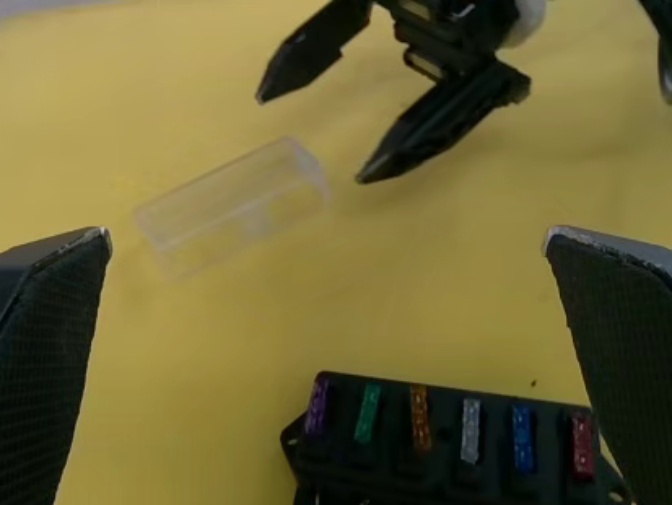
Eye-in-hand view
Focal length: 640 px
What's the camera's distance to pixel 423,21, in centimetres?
28.6cm
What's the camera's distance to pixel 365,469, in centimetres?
20.4cm
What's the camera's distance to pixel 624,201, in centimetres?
30.2cm
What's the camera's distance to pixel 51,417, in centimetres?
7.5cm
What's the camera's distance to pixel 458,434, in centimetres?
20.7cm
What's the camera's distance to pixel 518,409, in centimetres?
20.9cm
